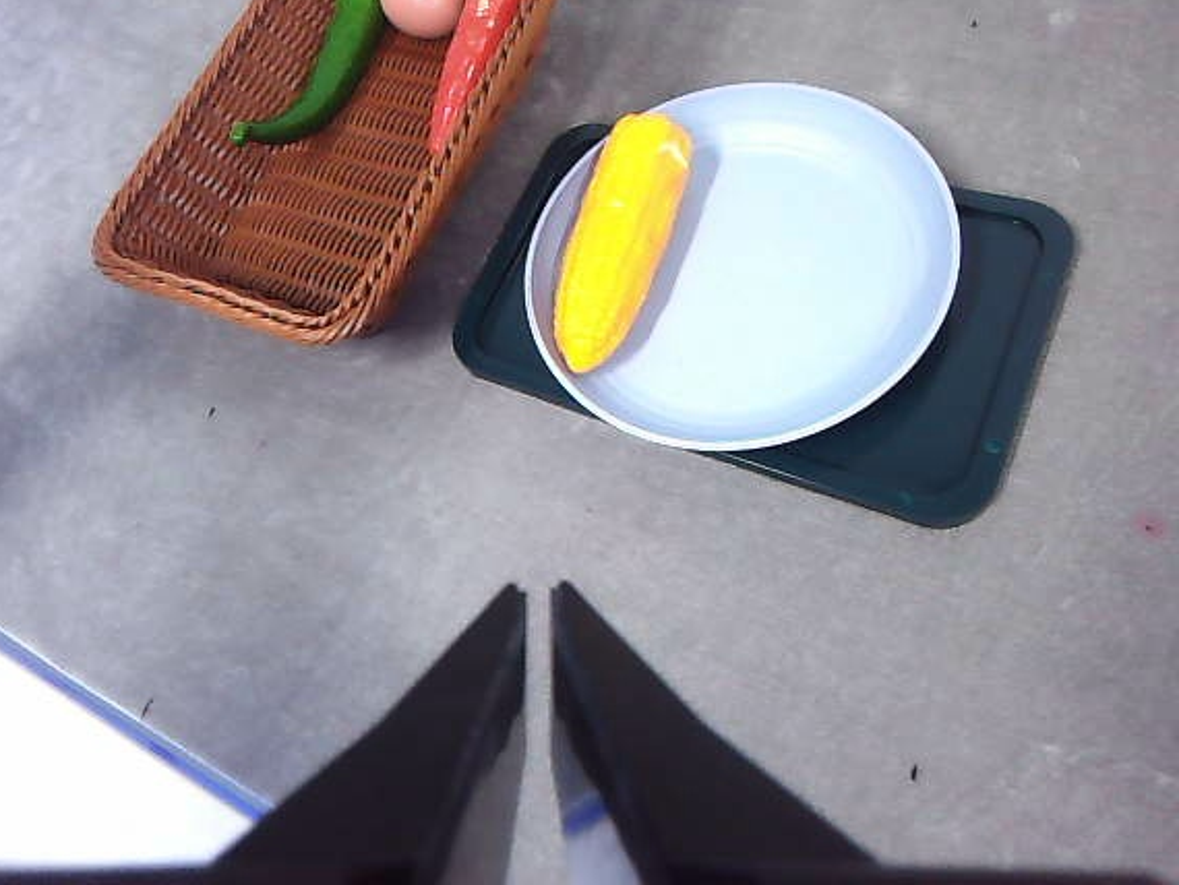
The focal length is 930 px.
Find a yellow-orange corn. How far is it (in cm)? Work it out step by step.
Position in the image: (621, 236)
Edges: (571, 371), (665, 115)
Size in pixels = √((665 − 571)² + (371 − 115)²) = 273 px
Physical size ≈ 13.4 cm
Distance = focal length × physical size / size in pixels = 930 × 13.4 / 273 = 45.6 cm
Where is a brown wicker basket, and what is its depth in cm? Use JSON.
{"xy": [300, 182], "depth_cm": 56.3}
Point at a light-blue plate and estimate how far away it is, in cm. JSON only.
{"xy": [807, 288], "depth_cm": 44.1}
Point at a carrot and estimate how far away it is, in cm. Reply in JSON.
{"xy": [487, 7], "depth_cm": 50.4}
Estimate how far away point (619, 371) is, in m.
0.451
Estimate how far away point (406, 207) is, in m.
0.454
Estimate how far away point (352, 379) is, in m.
0.506
